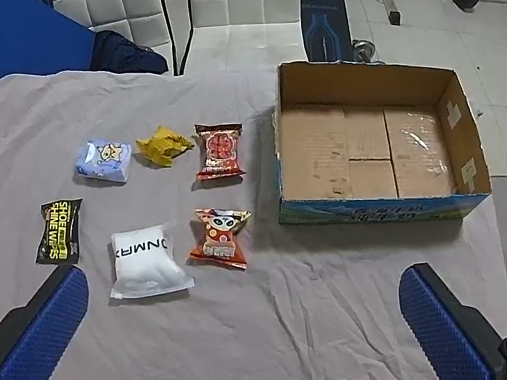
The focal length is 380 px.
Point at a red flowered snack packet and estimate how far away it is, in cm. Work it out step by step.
Pixel: (217, 247)
Edge pixels: (217, 263), (223, 210)
Size in the image = √((223 - 217)² + (263 - 210)²) = 53 px
True size ≈ 8.3 cm
Depth = focal length · true size / size in the image = 380 · 8.3 / 53 = 59.5 cm
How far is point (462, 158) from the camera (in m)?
0.602
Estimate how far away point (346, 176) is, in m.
0.648
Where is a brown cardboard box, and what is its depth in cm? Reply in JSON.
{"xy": [371, 140], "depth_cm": 68.1}
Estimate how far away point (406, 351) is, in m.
0.481
